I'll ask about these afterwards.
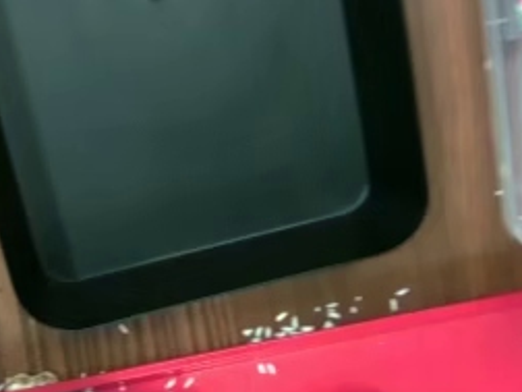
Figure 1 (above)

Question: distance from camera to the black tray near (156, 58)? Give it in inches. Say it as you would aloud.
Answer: Twelve inches

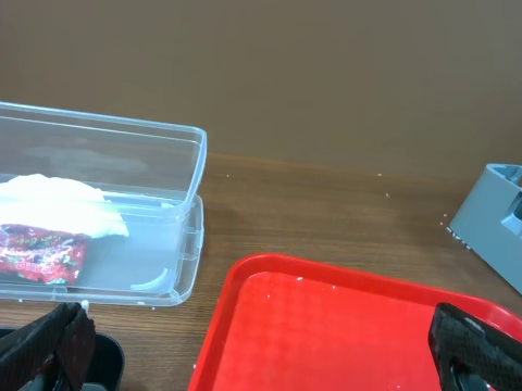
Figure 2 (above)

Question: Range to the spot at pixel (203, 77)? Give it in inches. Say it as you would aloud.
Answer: Twenty-two inches

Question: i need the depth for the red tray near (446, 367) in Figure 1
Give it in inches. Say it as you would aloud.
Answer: Fifteen inches

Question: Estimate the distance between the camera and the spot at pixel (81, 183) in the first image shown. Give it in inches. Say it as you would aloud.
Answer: Twelve inches

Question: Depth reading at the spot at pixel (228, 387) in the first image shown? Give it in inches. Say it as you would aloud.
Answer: Fourteen inches

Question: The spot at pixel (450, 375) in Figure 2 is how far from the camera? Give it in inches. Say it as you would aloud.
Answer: Three inches

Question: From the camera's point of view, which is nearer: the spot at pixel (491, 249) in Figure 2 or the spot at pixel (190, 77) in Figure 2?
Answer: The spot at pixel (491, 249) in Figure 2

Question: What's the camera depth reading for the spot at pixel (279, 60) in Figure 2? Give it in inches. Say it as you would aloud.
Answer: Twenty-two inches

